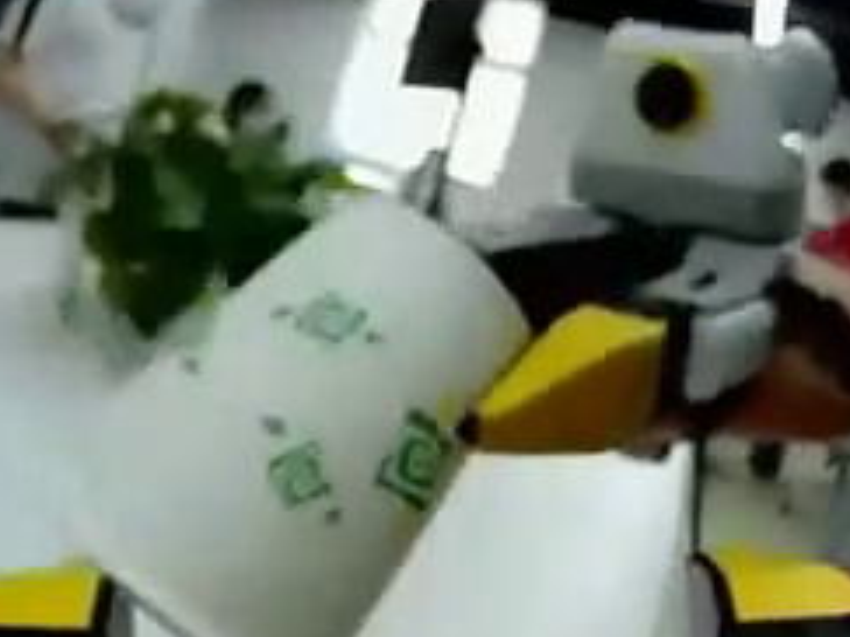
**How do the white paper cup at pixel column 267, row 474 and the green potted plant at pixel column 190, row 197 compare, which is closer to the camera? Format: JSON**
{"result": "white paper cup"}

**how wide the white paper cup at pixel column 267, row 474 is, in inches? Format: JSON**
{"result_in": 2.1}

